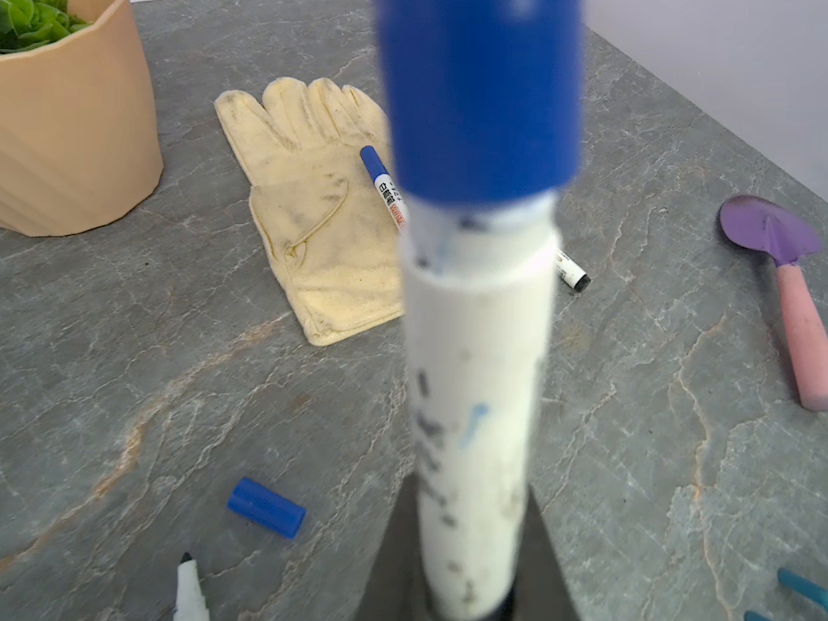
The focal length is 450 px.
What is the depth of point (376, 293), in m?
0.293
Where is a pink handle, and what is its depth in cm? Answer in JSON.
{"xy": [820, 380], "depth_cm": 29.1}
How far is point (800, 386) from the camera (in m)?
0.302
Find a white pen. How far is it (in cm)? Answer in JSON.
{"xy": [572, 272], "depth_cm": 32.4}
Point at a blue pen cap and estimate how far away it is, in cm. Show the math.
Pixel: (253, 499)
Opposite edges: (233, 490), (300, 525)
Apparent span = sqrt((300 - 233)**2 + (525 - 490)**2) = 76 px
Actual span ~ 3.5 cm
Depth = focal length * actual span / apparent span = 450 * 3.5 / 76 = 20.7 cm
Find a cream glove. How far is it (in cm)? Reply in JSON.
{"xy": [328, 231], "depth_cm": 32.0}
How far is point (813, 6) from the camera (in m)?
0.433
